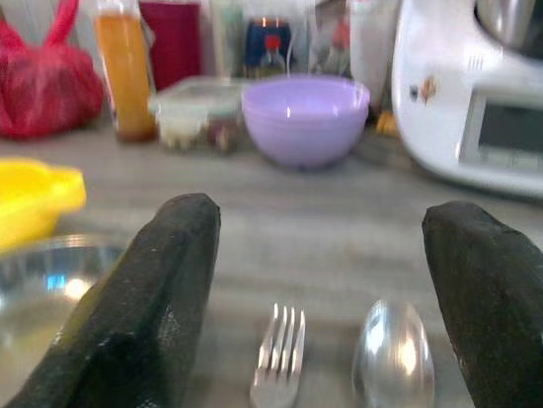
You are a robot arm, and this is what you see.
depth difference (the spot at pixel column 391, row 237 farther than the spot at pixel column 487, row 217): 24.3 cm
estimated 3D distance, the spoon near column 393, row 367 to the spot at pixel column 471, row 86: 31.9 cm
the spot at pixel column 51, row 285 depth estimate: 25.7 cm
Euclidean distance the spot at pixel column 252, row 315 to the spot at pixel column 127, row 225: 15.3 cm
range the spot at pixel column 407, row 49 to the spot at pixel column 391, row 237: 22.9 cm
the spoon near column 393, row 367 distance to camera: 19.8 cm
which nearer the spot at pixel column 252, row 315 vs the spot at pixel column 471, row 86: the spot at pixel column 252, row 315
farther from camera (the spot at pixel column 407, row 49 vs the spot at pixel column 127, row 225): the spot at pixel column 407, row 49
